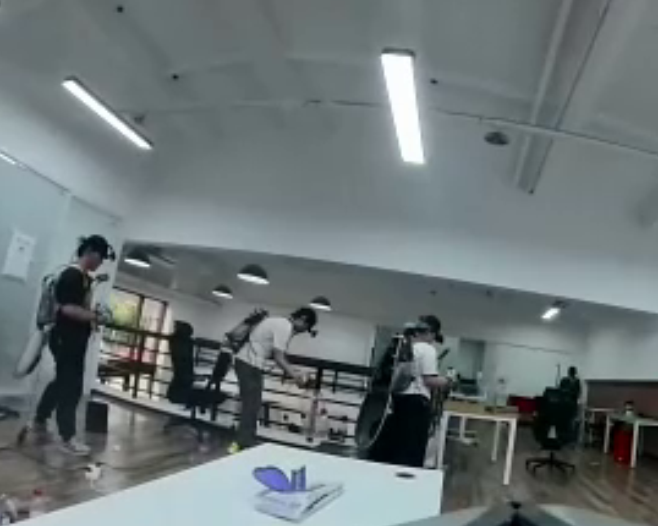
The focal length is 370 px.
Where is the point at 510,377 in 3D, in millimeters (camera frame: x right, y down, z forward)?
(2537, 1678, 4754)

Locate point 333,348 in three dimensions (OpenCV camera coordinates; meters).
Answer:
(0.038, 1.353, 6.060)

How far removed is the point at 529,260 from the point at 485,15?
240.3 centimetres

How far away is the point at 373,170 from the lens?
4.419 m

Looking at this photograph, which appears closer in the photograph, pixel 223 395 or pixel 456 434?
pixel 223 395

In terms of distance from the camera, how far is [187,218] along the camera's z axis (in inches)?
200.82

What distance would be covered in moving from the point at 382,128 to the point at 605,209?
8.873 feet

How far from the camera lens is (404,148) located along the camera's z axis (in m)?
2.940

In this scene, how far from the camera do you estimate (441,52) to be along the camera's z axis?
2843 millimetres

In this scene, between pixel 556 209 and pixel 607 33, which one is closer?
pixel 607 33

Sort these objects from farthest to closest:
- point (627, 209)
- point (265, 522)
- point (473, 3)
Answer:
point (627, 209) → point (473, 3) → point (265, 522)

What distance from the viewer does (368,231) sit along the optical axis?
420.9 centimetres

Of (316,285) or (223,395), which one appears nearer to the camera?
(223,395)

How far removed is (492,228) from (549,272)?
794 mm

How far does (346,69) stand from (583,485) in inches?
190.31

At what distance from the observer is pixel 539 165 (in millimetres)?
3342

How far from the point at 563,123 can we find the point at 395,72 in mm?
1567

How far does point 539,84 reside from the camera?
8.022ft

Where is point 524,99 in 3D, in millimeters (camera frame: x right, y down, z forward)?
(1525, -1490, 2805)

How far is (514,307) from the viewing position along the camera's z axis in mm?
5001

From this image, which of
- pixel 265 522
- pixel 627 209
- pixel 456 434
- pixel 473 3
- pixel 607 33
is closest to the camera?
pixel 265 522

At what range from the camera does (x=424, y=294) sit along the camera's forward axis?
550.3cm

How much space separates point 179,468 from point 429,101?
3.736m
